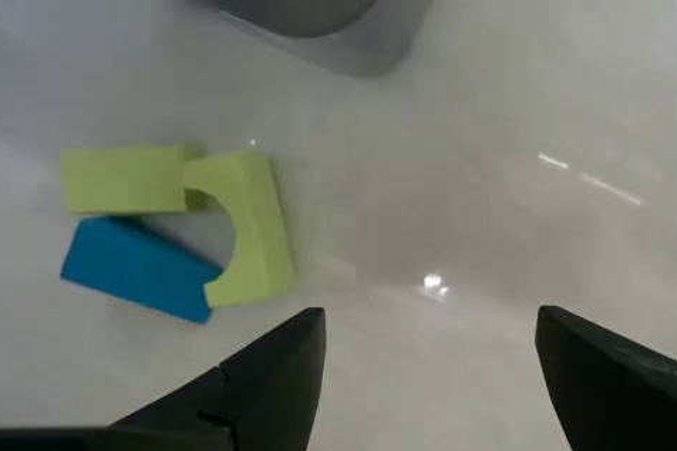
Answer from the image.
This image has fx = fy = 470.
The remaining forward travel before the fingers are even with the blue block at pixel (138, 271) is 9.4 cm.
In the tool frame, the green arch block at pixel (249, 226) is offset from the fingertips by 6.9 cm left, 0.3 cm up and 7.8 cm forward.
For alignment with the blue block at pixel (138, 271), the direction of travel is left.
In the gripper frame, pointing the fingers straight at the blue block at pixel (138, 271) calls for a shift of 12.6 cm left and 2.2 cm down.
